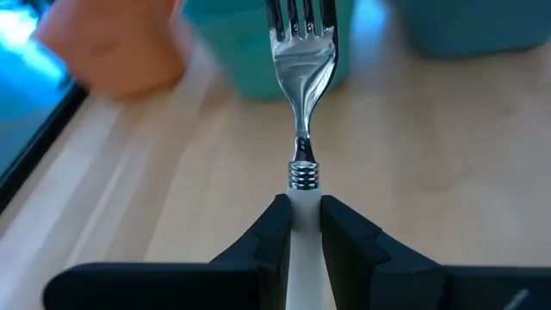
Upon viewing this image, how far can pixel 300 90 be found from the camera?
103mm

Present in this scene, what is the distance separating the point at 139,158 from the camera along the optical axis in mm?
360

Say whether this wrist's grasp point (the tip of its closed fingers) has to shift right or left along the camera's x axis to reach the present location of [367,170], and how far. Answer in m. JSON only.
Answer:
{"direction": "right", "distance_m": 0.076}

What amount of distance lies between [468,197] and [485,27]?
184 millimetres

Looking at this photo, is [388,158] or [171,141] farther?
[171,141]

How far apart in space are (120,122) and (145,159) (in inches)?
4.21

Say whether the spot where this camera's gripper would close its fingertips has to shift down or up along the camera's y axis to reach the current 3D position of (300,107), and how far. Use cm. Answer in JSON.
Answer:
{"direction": "up", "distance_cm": 3.8}

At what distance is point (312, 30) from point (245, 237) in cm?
7.6

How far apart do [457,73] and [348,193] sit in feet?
0.644

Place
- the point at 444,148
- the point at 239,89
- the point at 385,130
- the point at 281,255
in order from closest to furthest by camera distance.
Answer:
1. the point at 281,255
2. the point at 444,148
3. the point at 385,130
4. the point at 239,89

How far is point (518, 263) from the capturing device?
198 mm

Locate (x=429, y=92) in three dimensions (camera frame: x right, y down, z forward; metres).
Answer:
(0.168, -0.073, 0.307)

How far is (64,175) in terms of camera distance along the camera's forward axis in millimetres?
377

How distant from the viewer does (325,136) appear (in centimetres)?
30.7

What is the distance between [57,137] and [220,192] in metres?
0.325

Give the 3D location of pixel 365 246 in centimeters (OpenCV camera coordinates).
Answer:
(2.1, 2.1, 6.6)

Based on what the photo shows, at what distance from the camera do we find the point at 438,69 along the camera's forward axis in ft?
1.064

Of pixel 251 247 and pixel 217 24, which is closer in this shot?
pixel 251 247

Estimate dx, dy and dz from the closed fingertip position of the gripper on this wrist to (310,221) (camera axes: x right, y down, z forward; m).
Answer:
(0.002, 0.004, -0.008)

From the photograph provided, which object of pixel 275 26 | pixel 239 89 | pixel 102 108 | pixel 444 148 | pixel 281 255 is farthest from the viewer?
pixel 102 108

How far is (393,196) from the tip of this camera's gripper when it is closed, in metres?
0.168

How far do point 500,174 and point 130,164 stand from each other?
15.78 inches

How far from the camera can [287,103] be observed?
352mm

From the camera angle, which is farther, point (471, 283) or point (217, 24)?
point (217, 24)

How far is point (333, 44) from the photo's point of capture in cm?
10.1

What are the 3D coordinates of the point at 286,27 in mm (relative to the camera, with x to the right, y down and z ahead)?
(3, -49, 103)

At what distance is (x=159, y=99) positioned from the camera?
426mm
